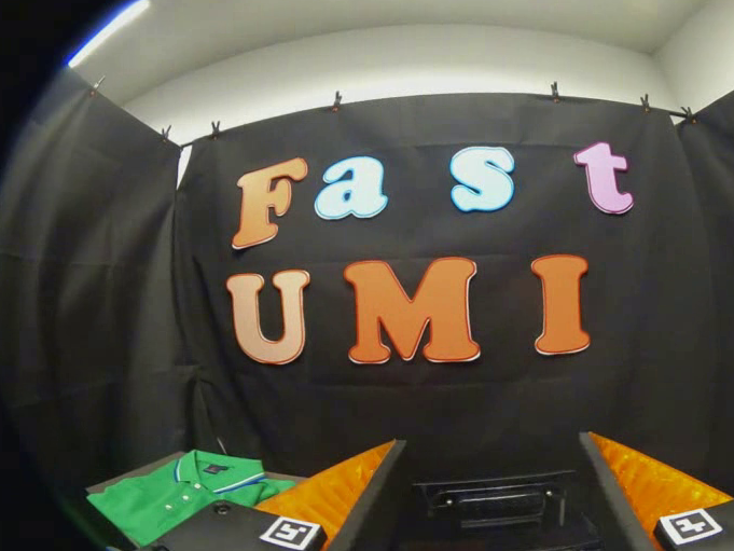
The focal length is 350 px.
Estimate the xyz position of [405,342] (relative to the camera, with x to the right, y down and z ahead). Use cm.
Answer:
(10.3, 21.1, 96.0)

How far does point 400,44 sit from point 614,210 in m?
1.571

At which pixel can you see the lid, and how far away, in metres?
(496, 504), 0.424 metres

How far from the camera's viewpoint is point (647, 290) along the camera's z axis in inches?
30.64

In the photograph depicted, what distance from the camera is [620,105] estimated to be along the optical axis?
933 millimetres

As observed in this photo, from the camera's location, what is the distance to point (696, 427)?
0.628 m

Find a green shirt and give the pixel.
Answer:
(178, 498)

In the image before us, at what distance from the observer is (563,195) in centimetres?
91.2

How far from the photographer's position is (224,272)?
121.9 centimetres

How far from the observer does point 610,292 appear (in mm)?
815

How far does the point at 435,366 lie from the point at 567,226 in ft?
1.957

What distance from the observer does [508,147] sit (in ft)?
3.288

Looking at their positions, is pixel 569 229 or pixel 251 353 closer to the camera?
pixel 569 229

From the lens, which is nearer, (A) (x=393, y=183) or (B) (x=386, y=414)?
(B) (x=386, y=414)

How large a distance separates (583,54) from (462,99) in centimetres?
115.3

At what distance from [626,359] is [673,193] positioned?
0.667 meters

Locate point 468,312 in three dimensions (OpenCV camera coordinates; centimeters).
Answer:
(27.2, 11.4, 92.3)

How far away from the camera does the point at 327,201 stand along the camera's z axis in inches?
44.95

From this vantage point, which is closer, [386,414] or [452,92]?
[386,414]
